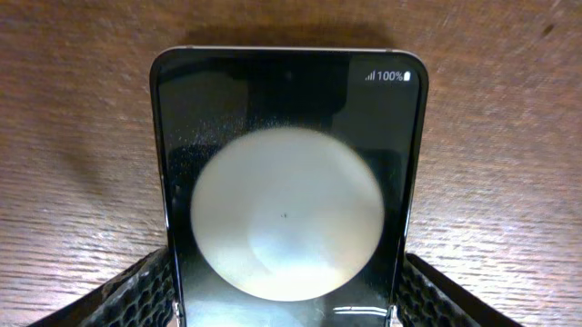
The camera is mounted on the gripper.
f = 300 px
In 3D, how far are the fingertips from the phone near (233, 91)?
0.058 meters
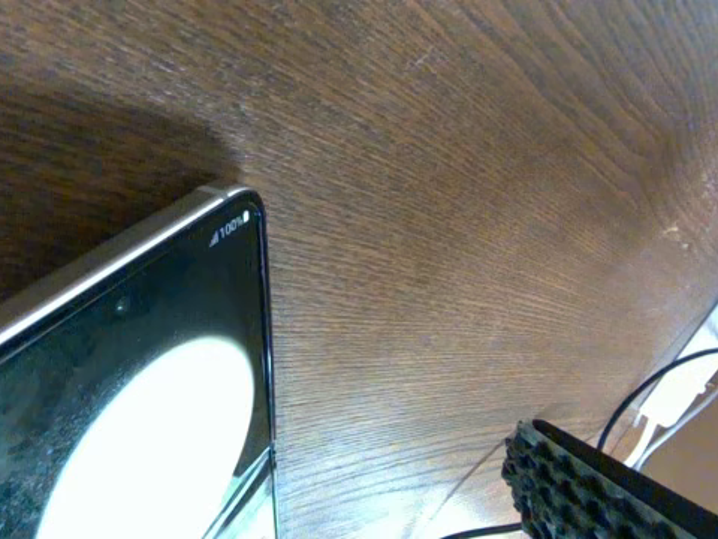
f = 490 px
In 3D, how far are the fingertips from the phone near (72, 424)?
0.041 meters
